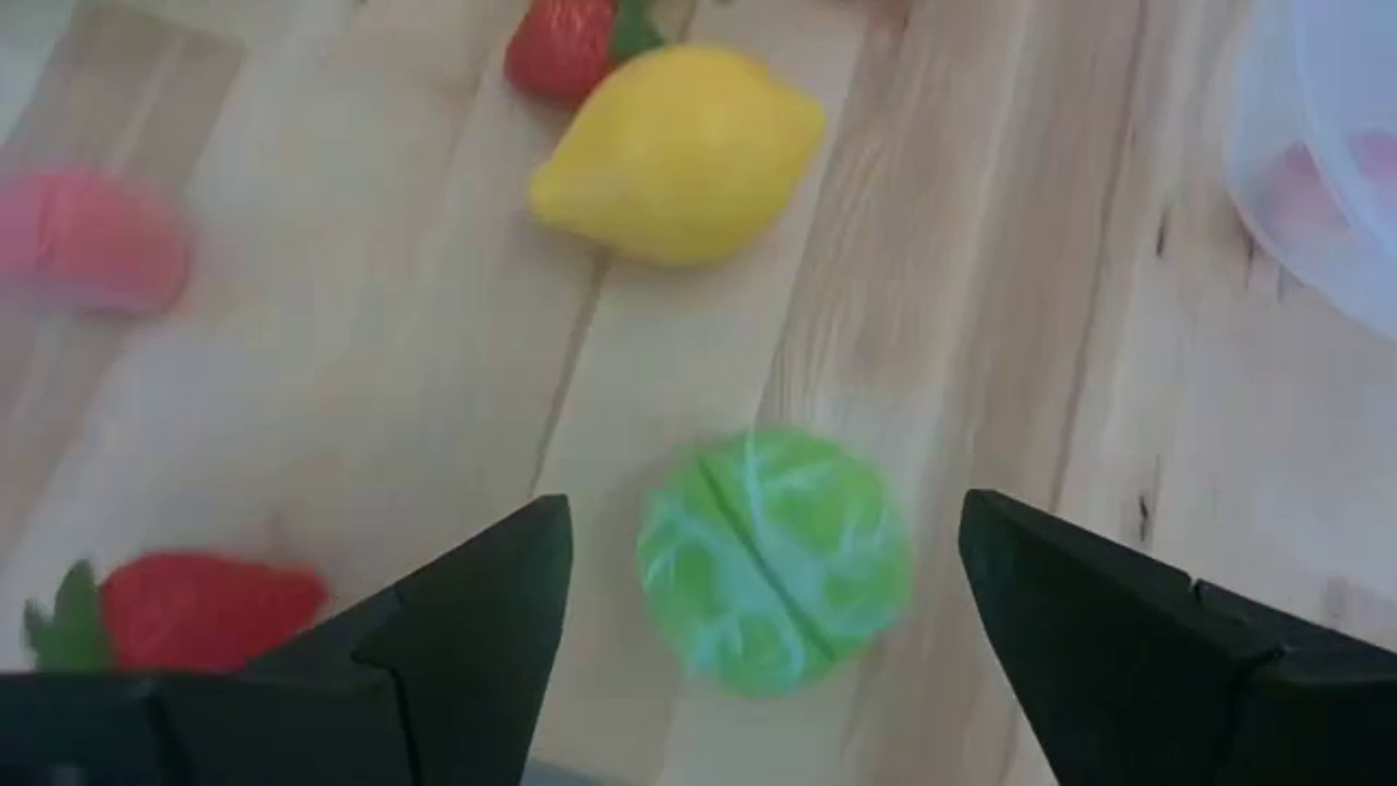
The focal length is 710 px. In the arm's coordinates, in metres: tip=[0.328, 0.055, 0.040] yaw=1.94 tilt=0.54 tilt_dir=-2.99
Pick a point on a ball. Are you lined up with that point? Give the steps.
Ball: at (94, 241)
Going straight down, the gripper lands at: (750, 518)
Offset right in the image ~ -0.124 m
Offset up in the image ~ 0.052 m
Image right, in the arm's axes = (cos(yaw), sin(yaw)) = (cos(1.94), sin(1.94)) = (-0.361, 0.933)
Image up, in the arm's axes = (-sin(yaw), cos(yaw)) = (-0.933, -0.361)
Move = offset right * image right + offset up * image up = -0.124 * (-0.361, 0.933) + 0.052 * (-0.933, -0.361) = (-0.004, -0.134) m
New position = tip + move = (0.328, 0.055) + (-0.004, -0.134) = (0.324, -0.079) m
Distance to move = sqrt((-0.004)**2 + (-0.134)**2) = 0.134 m
Lined up (within 0.02 m)? 0.134 >= 0.02, so no
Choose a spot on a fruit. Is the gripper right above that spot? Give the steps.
Fruit: at (773, 555)
Going straight down, the gripper lands at: (750, 518)
Offset right in the image ~ 0.004 m
Offset up in the image ~ -0.006 m
Image right, in the arm's axes = (cos(yaw), sin(yaw)) = (cos(1.94), sin(1.94)) = (-0.361, 0.933)
Image up, in the arm's axes = (-sin(yaw), cos(yaw)) = (-0.933, -0.361)
Move = offset right * image right + offset up * image up = 0.004 * (-0.361, 0.933) + (-0.006) * (-0.933, -0.361) = (0.004, 0.006) m
New position = tip + move = (0.328, 0.055) + (0.004, 0.006) = (0.332, 0.061) m
Distance to move = sqrt(0.004**2 + 0.006**2) = 0.007 m
Lined up (within 0.02 m)? 0.007 < 0.02, so yes
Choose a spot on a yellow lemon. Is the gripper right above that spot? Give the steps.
Yellow lemon: at (666, 182)
Going straight down, the gripper lands at: (750, 518)
Offset right in the image ~ -0.015 m
Offset up in the image ~ 0.065 m
Image right, in the arm's axes = (cos(yaw), sin(yaw)) = (cos(1.94), sin(1.94)) = (-0.361, 0.933)
Image up, in the arm's axes = (-sin(yaw), cos(yaw)) = (-0.933, -0.361)
Move = offset right * image right + offset up * image up = -0.015 * (-0.361, 0.933) + 0.065 * (-0.933, -0.361) = (-0.055, -0.037) m
New position = tip + move = (0.328, 0.055) + (-0.055, -0.037) = (0.273, 0.018) m
Distance to move = sqrt((-0.055)**2 + (-0.037)**2) = 0.066 m
Lined up (within 0.02 m)? 0.066 >= 0.02, so no
